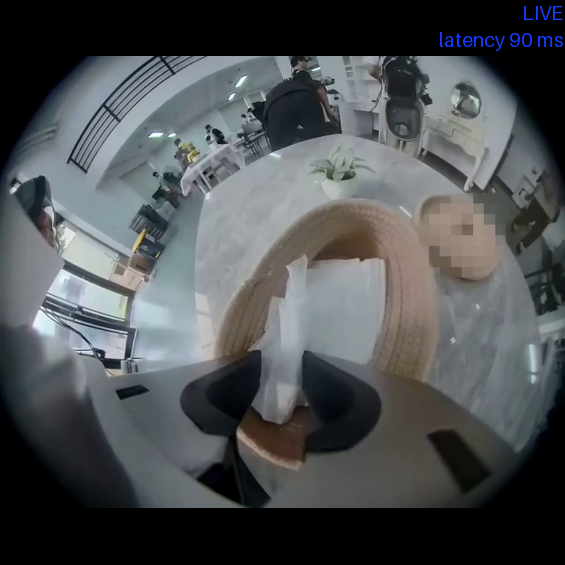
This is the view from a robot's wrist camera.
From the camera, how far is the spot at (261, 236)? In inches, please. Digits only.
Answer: 9.5
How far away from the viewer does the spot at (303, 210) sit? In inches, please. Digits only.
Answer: 9.7
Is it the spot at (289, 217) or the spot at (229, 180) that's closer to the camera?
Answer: spot at (289, 217)
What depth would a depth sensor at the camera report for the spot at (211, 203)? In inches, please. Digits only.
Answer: 13.8
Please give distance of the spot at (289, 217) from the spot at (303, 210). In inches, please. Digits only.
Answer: 1.2
